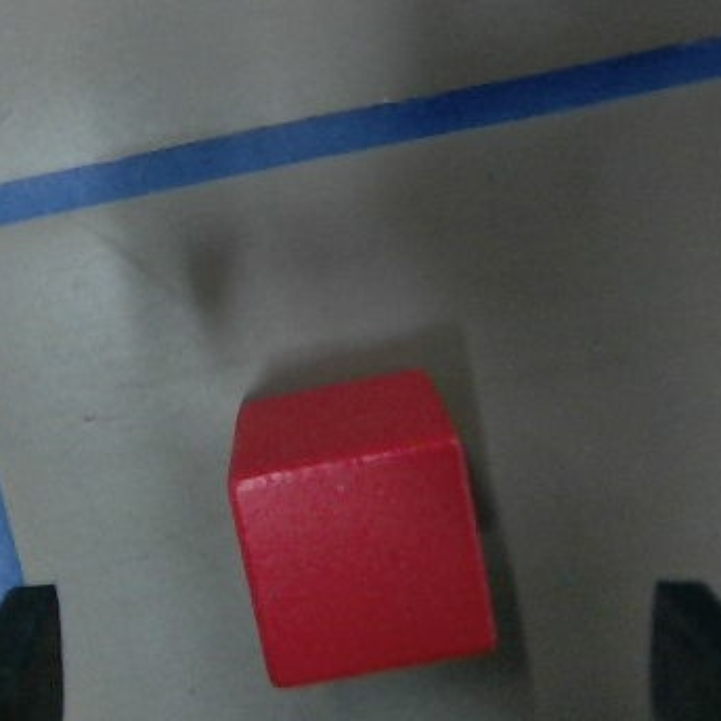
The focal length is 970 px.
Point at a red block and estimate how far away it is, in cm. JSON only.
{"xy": [351, 481], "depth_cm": 19.6}
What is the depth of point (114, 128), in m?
0.232
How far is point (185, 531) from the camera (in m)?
0.250
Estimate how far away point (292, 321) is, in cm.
24.0
